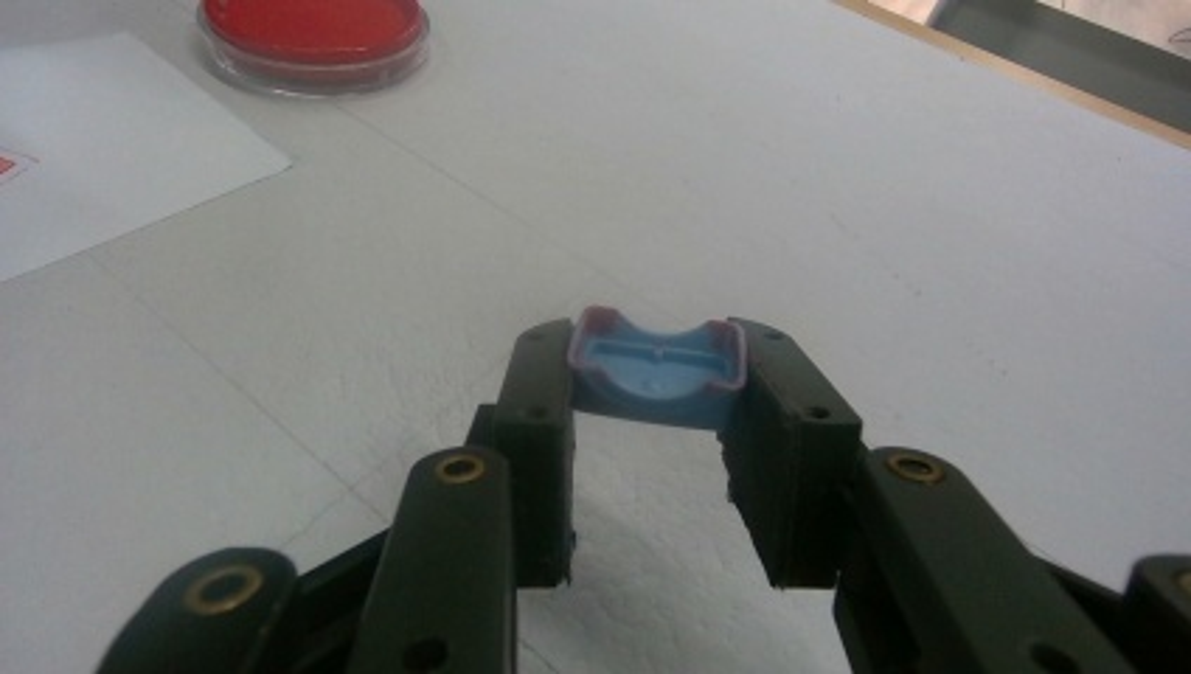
length (the blue cap) - 2 centimetres
farther from viewpoint the paper vs the blue cap - the paper
camera range to the red ink dish - 21 centimetres
